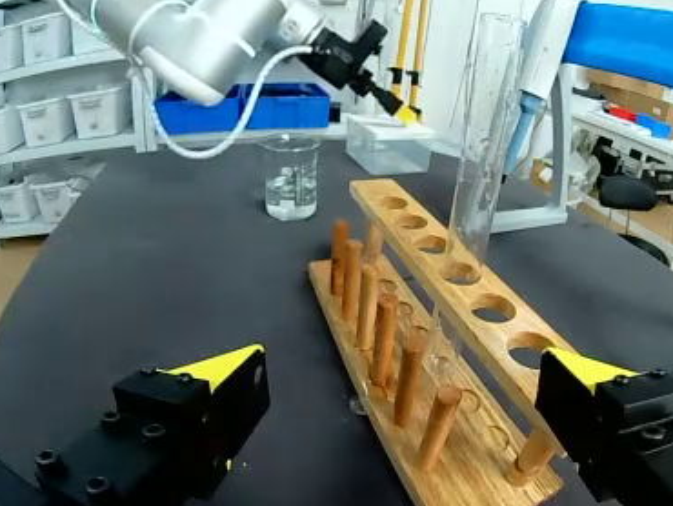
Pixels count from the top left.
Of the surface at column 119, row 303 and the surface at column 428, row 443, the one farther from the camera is the surface at column 119, row 303.
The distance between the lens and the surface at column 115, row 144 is one thousand six hundred fifteen millimetres.
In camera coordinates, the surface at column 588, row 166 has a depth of two thousand four hundred thirty-seven millimetres.
